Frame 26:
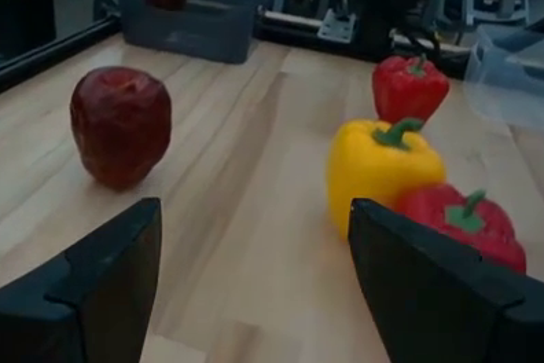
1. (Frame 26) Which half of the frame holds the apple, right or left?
Left.
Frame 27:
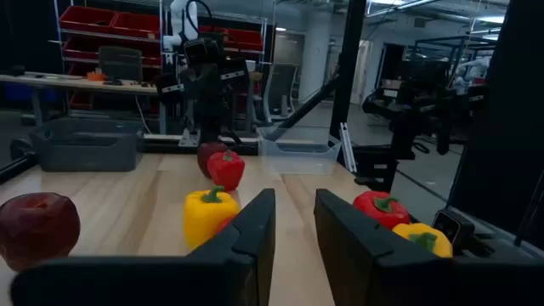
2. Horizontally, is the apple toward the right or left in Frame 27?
Left.
